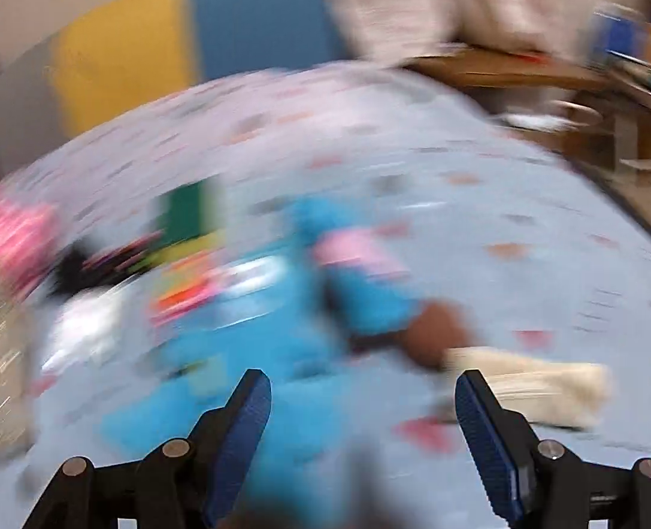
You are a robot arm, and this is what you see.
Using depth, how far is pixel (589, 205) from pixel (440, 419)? 0.331 meters
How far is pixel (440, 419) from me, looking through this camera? 0.219 meters
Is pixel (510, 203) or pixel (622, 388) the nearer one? pixel (622, 388)
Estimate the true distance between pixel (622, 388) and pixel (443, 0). 1.041 meters
